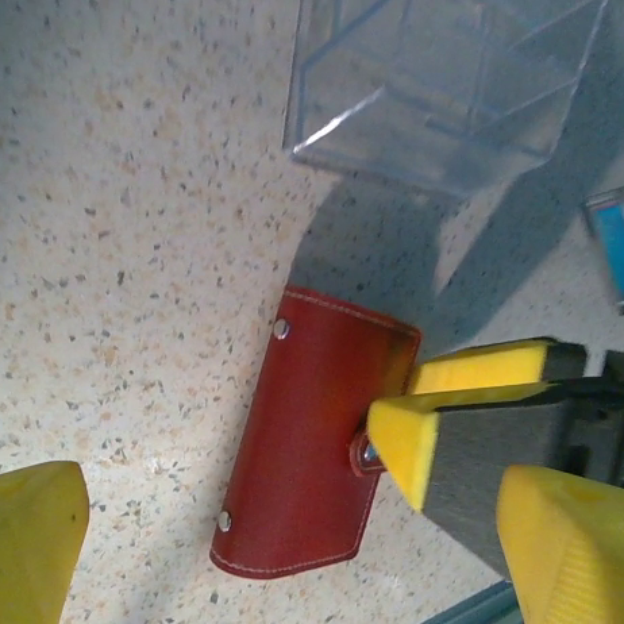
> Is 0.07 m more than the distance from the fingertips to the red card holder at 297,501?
no
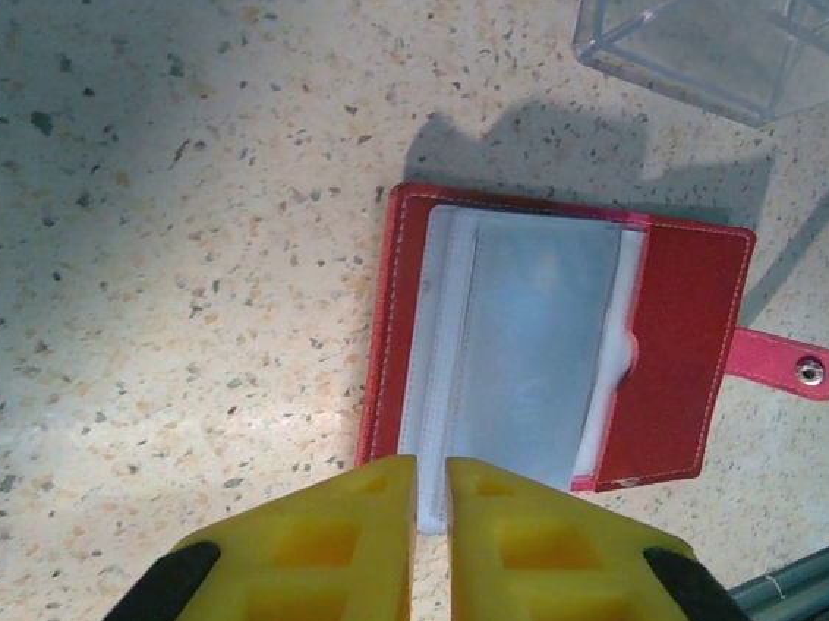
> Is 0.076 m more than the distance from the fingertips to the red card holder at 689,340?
no
